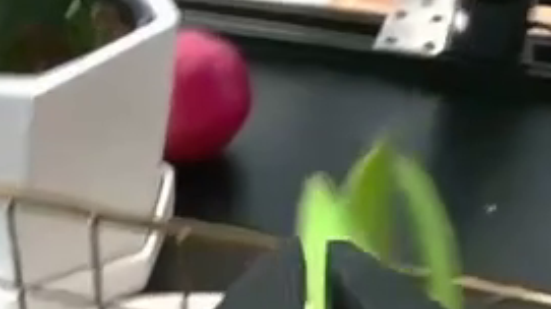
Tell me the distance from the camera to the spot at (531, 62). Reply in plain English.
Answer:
48.6 centimetres from the camera.
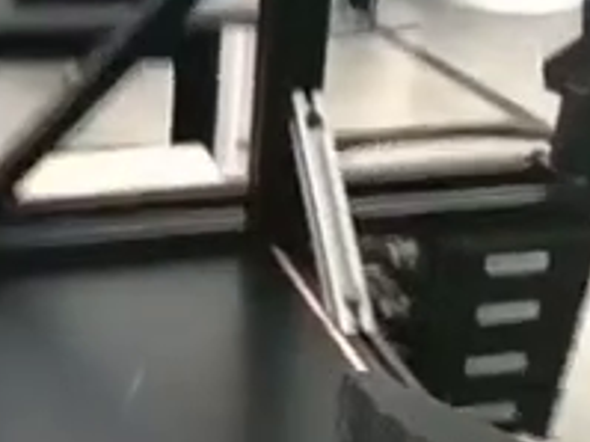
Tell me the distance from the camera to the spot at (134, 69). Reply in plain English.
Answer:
57.1 centimetres from the camera.
